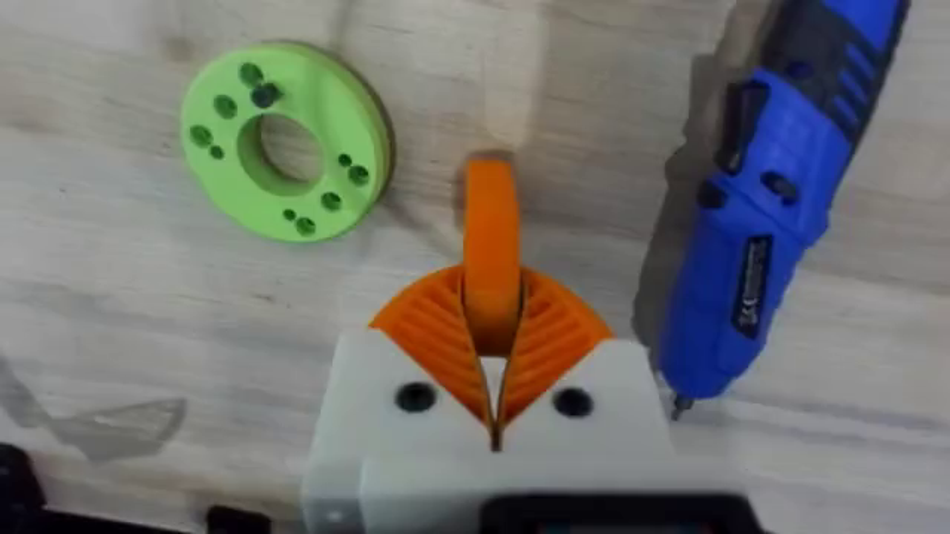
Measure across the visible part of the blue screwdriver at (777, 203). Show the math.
Actual size ~ 5.0 cm
Edges: (709, 176), (828, 224)
Size in pixels = sqrt((828 - 709)**2 + (224 - 176)**2) = 128 px
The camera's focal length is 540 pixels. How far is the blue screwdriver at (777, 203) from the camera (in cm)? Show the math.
Depth = focal length * actual size / size in pixels = 540 * 5.0 / 128 = 21.1 cm
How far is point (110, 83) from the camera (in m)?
0.246
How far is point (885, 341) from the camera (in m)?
0.286
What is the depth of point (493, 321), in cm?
18.3
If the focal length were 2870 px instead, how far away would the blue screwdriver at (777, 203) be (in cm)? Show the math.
Depth = focal length * actual size / size in pixels = 2870 * 5.0 / 128 = 112.1 cm
